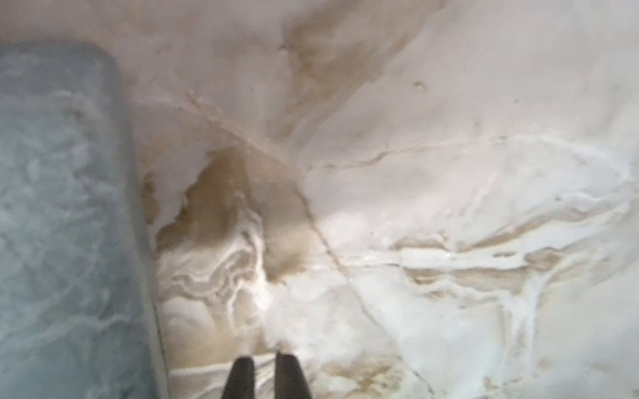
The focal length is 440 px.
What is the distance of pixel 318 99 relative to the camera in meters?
0.109

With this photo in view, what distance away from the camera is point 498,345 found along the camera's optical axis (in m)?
0.185

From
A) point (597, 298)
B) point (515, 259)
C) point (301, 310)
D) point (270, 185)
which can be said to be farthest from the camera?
point (597, 298)

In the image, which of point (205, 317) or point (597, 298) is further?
point (597, 298)

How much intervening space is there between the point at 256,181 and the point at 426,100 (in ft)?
0.162

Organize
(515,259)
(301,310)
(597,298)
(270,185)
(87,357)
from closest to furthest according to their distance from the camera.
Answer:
(87,357) → (270,185) → (301,310) → (515,259) → (597,298)

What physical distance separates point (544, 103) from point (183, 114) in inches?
4.06

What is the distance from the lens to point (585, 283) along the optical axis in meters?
0.185

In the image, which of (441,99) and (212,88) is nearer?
(212,88)

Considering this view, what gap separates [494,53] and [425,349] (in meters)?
0.099

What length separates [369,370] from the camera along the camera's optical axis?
0.167m

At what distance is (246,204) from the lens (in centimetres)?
11.7

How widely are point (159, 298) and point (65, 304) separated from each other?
0.047 m

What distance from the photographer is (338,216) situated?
0.425 ft

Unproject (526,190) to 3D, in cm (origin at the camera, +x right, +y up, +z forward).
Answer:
(6.4, 0.4, 15.0)

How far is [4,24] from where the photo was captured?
0.077 m

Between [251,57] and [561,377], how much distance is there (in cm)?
18.8

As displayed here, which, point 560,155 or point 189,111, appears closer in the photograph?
point 189,111

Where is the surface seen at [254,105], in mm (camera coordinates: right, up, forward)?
(-16, 21, 104)

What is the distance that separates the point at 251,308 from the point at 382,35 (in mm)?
81

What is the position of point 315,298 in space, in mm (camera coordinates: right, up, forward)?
(-2, -27, 142)

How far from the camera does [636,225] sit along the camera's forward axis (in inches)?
7.05

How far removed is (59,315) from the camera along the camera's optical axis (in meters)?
0.076
